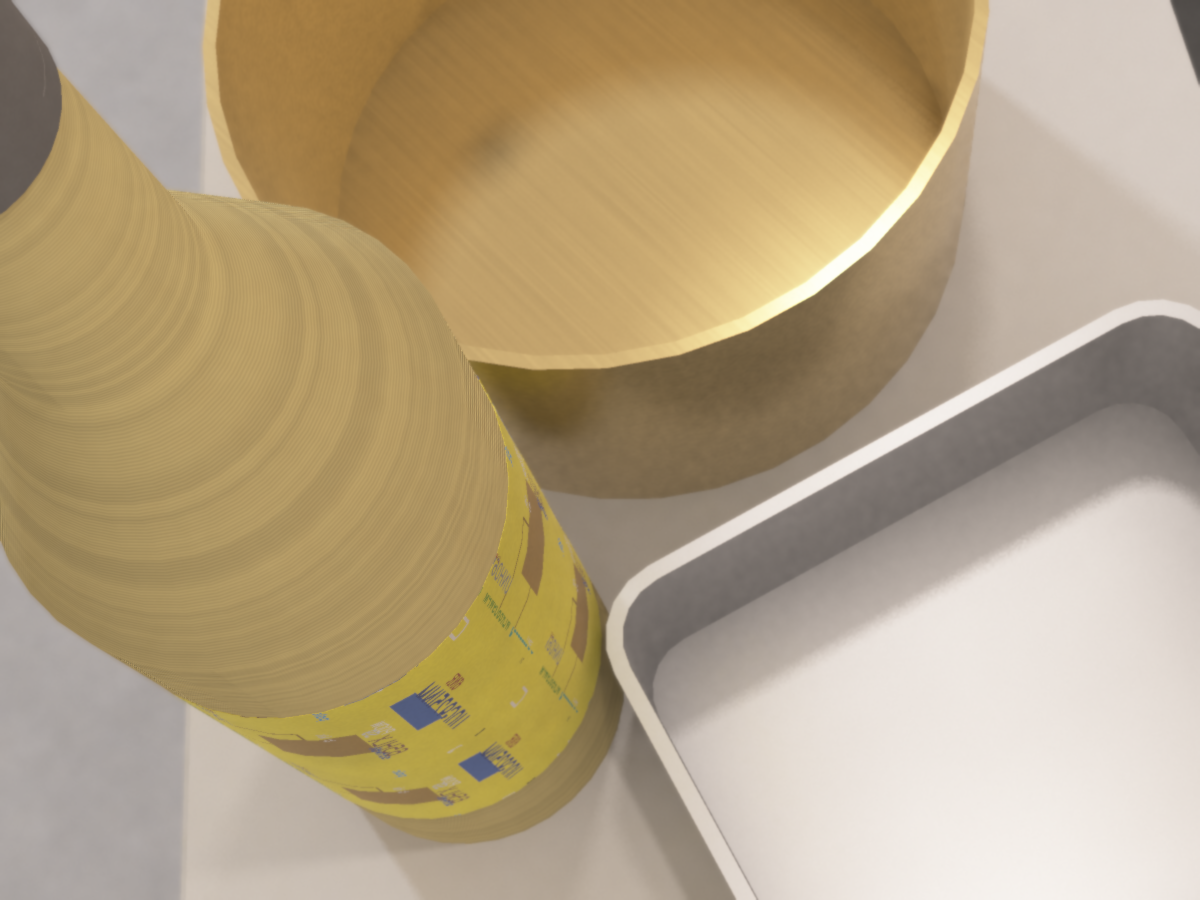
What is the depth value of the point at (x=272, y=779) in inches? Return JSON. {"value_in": 18.8}
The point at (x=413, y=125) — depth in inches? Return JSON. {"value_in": 20.7}
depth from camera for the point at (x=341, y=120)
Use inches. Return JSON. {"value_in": 20.5}
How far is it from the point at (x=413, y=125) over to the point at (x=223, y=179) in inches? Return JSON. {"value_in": 2.1}
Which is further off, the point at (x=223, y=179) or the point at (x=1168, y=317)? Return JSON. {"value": "point at (x=223, y=179)"}
